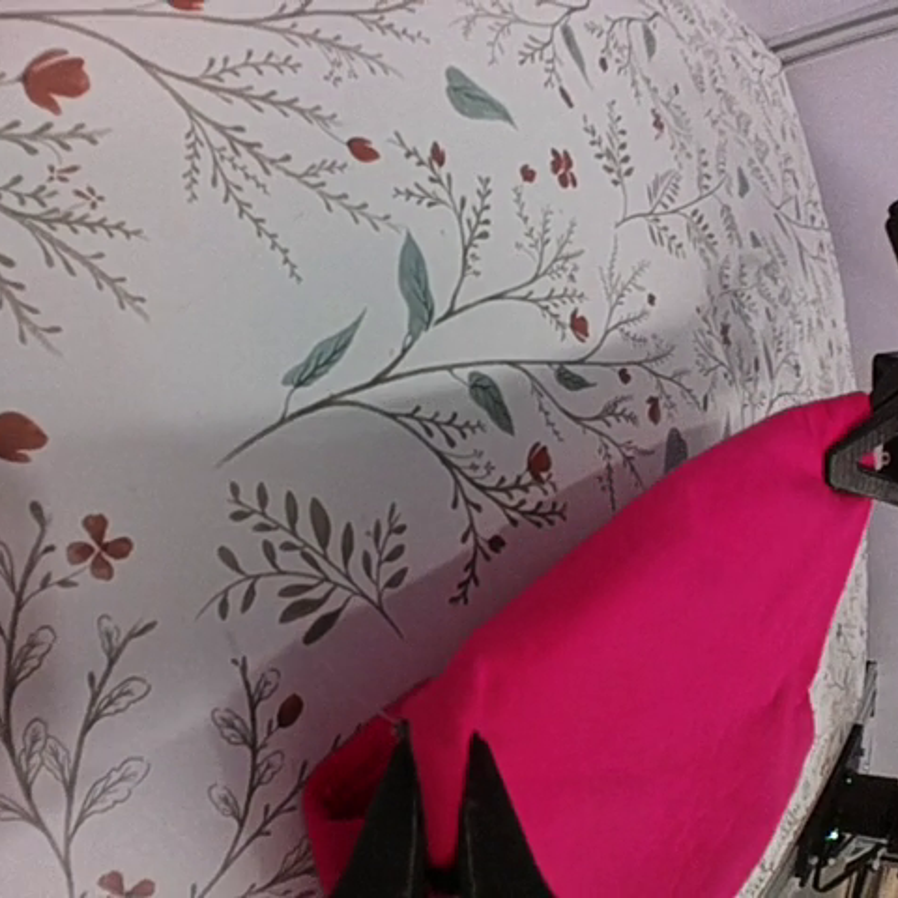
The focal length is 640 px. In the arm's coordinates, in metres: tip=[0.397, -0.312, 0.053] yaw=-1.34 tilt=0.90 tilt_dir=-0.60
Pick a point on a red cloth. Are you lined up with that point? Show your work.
Red cloth: pixel (637, 691)
Spot straight below the gripper: (284, 693)
Error right in the image ≈ 0.106 m
Error up in the image ≈ -0.017 m
Image right, in the arm's axes = (cos(yaw), sin(yaw)) = (cos(-1.34), sin(-1.34)) = (0.229, -0.973)
Image up, in the arm's axes = (-sin(yaw), cos(yaw)) = (0.973, 0.229)
Move = error right · image right + error up · image up = 0.106 · (0.229, -0.973) + (-0.017) · (0.973, 0.229) = (0.008, -0.107) m
Goal = tip + move = (0.397, -0.312) + (0.008, -0.107) = (0.405, -0.419) m
Distance to move = √(0.008² + (-0.107)²) = 0.107 m
Lined up (within 0.02 m)? 0.107 ≥ 0.02, so no
